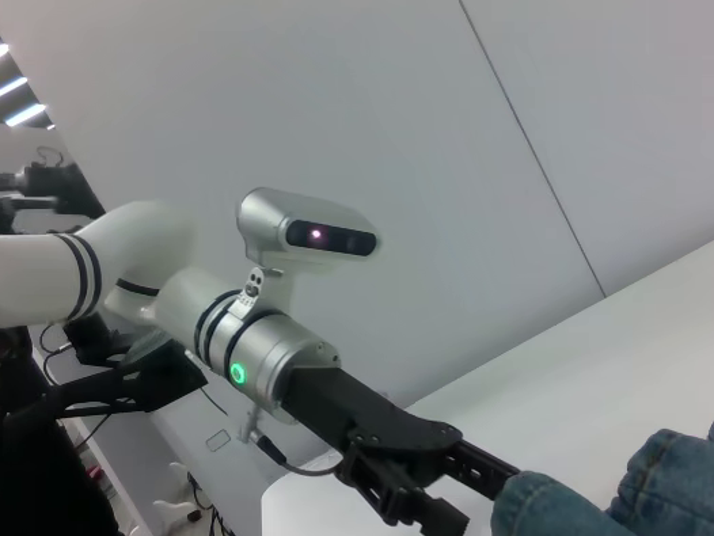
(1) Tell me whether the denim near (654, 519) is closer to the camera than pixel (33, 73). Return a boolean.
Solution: True
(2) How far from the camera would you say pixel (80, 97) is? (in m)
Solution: The camera is 0.743 meters from pixel (80, 97).
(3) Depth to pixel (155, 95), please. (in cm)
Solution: That's 74.8 centimeters.
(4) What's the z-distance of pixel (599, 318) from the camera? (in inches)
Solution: It's 30.1 inches away.
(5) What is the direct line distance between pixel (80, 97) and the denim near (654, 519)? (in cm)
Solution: 58.9 centimeters or so.
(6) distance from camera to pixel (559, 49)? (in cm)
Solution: The depth is 77.6 centimeters.
